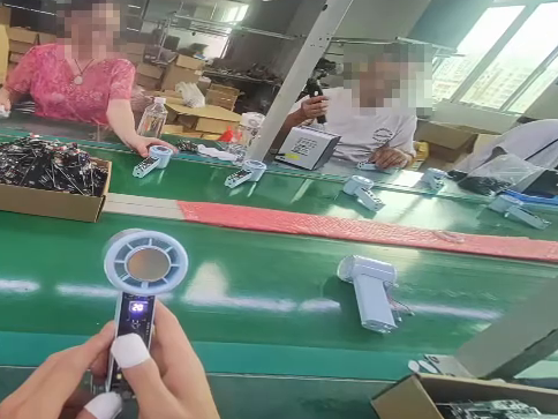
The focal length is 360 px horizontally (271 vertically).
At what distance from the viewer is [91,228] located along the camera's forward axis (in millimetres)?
521

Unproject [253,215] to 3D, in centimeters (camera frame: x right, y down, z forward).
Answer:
(-5.2, 1.7, 77.2)

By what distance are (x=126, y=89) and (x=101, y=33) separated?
219mm

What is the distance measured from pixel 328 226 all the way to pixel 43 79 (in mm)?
966

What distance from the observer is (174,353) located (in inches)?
10.44

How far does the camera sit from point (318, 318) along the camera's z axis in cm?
55.3

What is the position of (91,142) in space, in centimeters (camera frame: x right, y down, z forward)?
(-48.7, -23.7, 88.1)

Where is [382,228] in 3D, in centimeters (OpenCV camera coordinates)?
(20.6, 5.0, 97.4)

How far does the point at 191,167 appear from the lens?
162.5 cm

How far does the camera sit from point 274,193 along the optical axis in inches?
52.34

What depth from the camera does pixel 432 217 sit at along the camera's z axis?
4.929m

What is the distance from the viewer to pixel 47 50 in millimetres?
922

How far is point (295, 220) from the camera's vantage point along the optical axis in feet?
2.711

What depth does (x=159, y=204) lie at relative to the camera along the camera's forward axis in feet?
2.257
